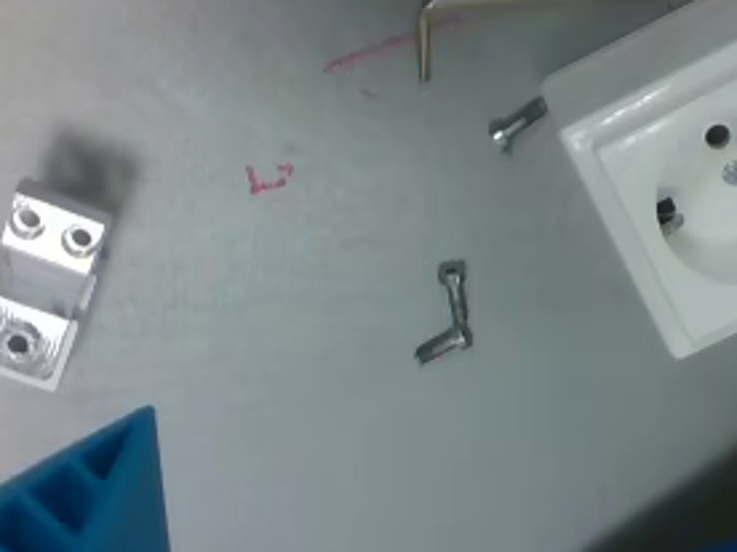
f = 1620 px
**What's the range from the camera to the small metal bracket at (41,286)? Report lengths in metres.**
Somewhere near 0.388 m.

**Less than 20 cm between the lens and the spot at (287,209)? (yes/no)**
No.

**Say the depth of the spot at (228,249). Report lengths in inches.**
About 16.2 in.

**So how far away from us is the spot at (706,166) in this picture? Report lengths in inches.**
Approximately 14.3 in.

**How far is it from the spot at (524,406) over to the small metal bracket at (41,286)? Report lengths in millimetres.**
Just about 128 mm.

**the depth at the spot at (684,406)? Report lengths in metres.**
It's roughly 0.423 m from the lens.

